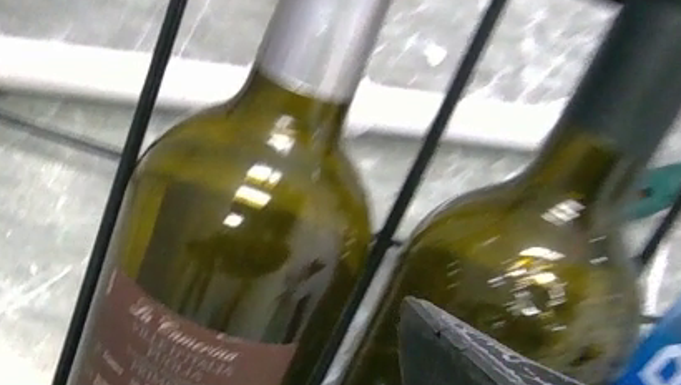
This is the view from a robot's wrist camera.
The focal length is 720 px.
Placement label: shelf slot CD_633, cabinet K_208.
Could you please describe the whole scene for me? Two olive-green glass bottles stand among thin black bars, in front of a pale grey and white background. The left one has a silver neck wrap and a reddish-brown label, while the right one has a dark neck wrap. Part of a blue item with white markings shows at the lower right edge.
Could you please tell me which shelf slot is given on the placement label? The shelf slot is CD_633.
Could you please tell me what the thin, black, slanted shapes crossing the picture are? They are thin bars that look like part of a wire rack.
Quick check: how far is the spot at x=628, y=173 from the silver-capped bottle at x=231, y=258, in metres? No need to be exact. Around 0.11 m.
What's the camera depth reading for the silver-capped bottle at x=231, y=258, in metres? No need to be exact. Around 0.18 m.
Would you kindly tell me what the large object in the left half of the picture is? It is a wine bottle.
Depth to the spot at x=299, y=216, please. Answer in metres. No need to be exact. Around 0.19 m.
